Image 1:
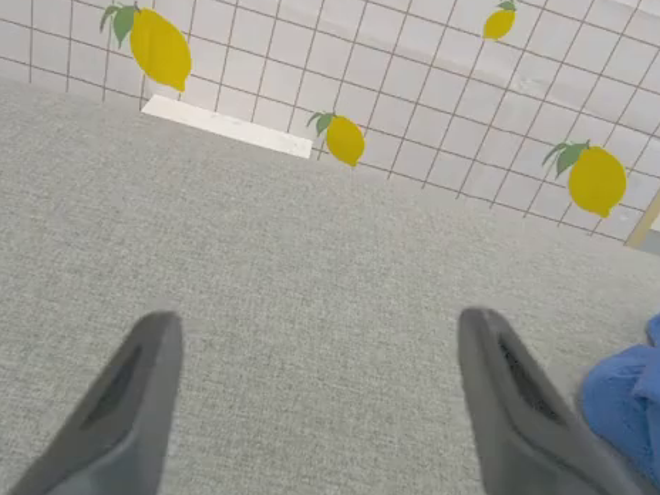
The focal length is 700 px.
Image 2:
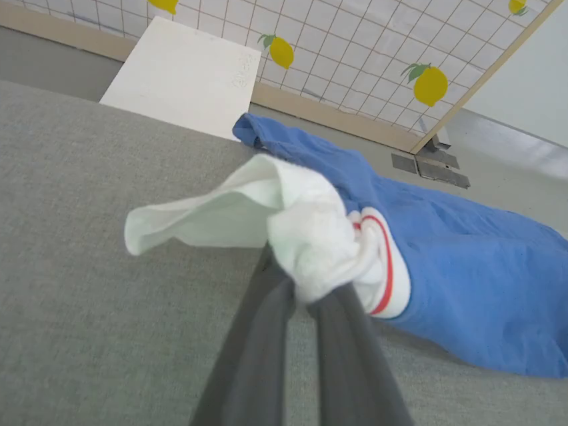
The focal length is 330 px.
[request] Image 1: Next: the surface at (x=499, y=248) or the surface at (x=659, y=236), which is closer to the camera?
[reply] surface at (x=499, y=248)
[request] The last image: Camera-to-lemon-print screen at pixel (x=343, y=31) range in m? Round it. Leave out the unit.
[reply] 0.61
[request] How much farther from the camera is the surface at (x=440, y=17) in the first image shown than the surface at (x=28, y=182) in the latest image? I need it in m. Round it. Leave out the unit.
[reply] 0.65
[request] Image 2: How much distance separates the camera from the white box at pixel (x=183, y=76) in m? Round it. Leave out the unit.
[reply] 0.57
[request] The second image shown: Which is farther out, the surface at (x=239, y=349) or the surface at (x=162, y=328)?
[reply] surface at (x=162, y=328)
